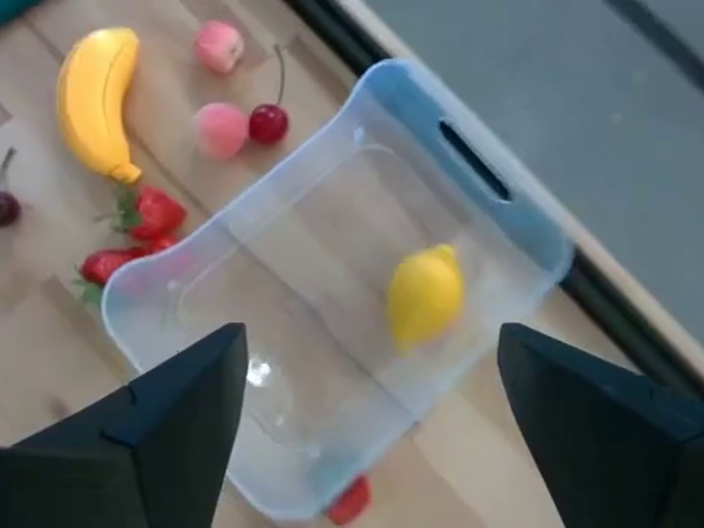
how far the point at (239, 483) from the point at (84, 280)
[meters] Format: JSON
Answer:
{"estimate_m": 0.146}
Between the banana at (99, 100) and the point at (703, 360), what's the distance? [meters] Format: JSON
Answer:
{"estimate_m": 0.405}
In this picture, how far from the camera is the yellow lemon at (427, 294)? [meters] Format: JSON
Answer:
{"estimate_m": 0.263}
